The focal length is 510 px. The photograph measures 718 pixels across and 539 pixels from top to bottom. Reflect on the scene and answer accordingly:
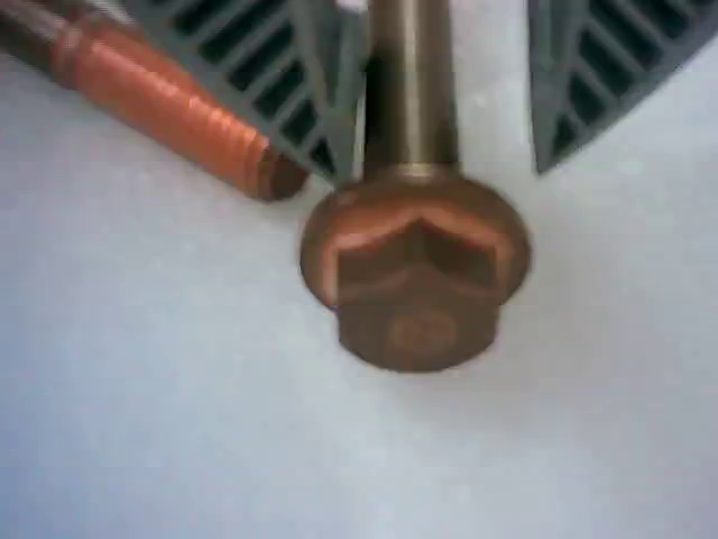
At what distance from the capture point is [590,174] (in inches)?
5.45

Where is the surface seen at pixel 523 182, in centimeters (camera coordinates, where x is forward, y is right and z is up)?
(13.9, 4.5, 2.4)

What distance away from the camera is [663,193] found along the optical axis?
142 millimetres

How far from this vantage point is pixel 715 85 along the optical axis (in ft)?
0.415

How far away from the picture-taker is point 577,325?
0.165 meters

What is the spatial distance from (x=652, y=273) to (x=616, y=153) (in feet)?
0.144

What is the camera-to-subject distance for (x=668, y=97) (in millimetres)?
128

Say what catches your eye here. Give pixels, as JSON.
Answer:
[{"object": "white sheet", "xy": [337, 460]}, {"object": "bolt", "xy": [415, 270]}]

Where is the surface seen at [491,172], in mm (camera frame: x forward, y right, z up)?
(137, 36, 26)

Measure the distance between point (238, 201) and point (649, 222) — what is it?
11.7 cm

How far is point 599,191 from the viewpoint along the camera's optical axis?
0.141 metres

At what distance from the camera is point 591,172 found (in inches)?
5.43

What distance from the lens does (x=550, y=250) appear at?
0.494 ft
